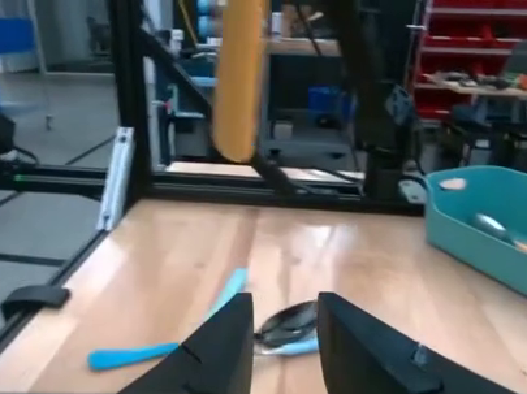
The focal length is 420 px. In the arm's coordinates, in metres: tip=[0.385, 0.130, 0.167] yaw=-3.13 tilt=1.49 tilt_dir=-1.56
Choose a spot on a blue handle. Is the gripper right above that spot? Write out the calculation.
Blue handle: pixel (106, 359)
Where the gripper would land: below the picture
Gap right in the picture ≈ -0.122 m
Gap up in the picture ≈ 0.164 m
Picture right, in the arm's axes = (cos(yaw), sin(yaw)) = (cos(-3.13), sin(-3.13)) = (-1.000, -0.012)
Picture up, in the arm's axes = (-sin(yaw), cos(yaw)) = (0.012, -1.000)
Move = gap right × picture right + gap up × picture up = -0.122 × (-1.000, -0.012) + 0.164 × (0.012, -1.000) = (0.124, -0.163) m
New position = tip + move = (0.385, 0.130) + (0.124, -0.163) = (0.509, -0.033) m
Distance to move = √(0.124² + (-0.163)²) = 0.205 m
Lined up (within 0.02 m)? 0.205 ≥ 0.02, so no
